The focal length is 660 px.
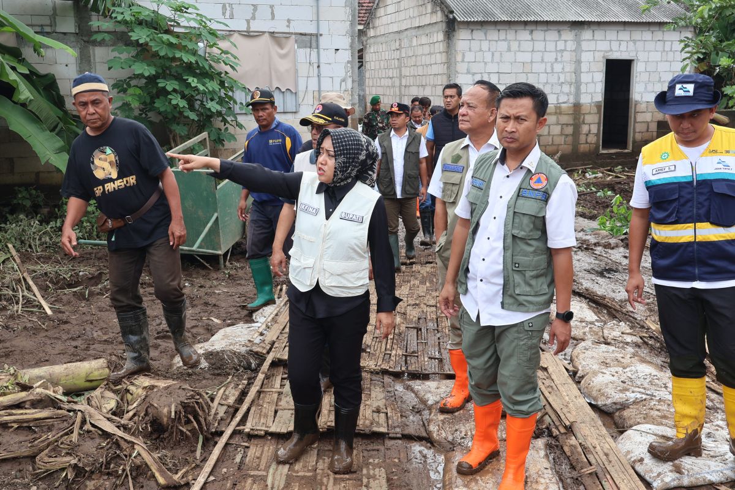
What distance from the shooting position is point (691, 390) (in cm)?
367

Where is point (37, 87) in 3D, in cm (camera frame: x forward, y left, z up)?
(916, 457, 219)

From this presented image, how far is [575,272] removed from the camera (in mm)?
8133

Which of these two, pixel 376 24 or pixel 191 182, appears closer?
pixel 191 182

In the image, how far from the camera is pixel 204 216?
8.06 metres

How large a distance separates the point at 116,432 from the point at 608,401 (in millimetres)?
3237

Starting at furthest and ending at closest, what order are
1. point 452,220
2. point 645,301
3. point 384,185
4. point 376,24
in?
point 376,24 > point 384,185 > point 645,301 > point 452,220

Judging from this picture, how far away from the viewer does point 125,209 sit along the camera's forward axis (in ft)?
15.5

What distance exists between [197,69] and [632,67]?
36.5ft

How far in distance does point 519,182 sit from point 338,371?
58.3 inches

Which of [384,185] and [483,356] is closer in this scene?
[483,356]

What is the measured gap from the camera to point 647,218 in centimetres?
380

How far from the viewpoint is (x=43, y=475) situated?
3717mm

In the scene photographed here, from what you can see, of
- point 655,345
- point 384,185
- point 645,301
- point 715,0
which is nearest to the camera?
point 655,345

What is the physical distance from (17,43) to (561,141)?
11713mm

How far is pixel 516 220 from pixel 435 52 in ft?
44.4

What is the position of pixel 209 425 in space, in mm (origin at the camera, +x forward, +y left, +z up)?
(4234, 1011, -1156)

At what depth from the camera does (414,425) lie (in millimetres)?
4461

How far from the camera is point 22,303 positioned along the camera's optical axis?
6.88 m

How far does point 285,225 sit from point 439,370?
1.85m

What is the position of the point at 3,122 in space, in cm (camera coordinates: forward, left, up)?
(1014, 558, 188)

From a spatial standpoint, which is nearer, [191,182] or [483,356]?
[483,356]

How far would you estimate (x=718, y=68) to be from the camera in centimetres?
1025
